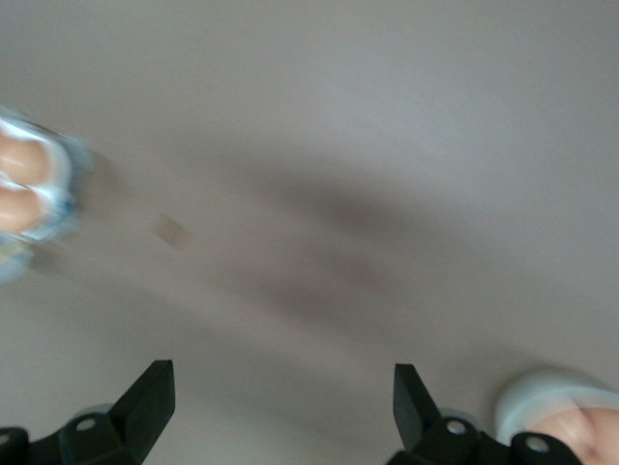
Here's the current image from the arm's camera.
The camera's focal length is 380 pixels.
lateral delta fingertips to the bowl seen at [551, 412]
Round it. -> The left-right offset of the bowl seen at [551, 412] with respect to the end effector is 19cm right.
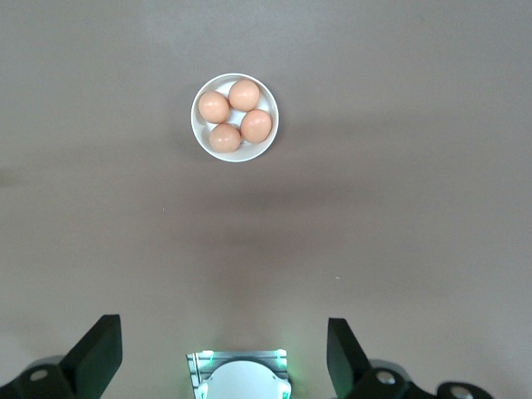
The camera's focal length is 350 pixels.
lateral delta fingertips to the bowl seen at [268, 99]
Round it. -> The left-right offset of the bowl seen at [268, 99] with respect to the end effector is 4cm right.
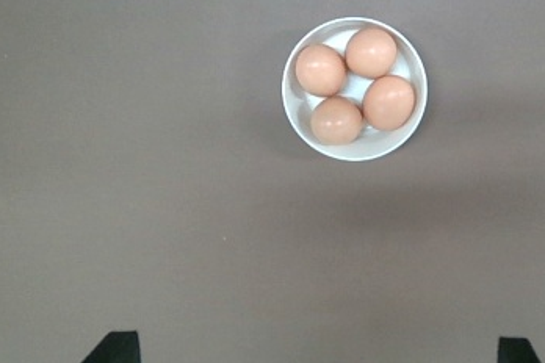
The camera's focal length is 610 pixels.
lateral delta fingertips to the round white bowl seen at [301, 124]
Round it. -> The left-right offset of the round white bowl seen at [301, 124] with respect to the end effector is 4cm left.
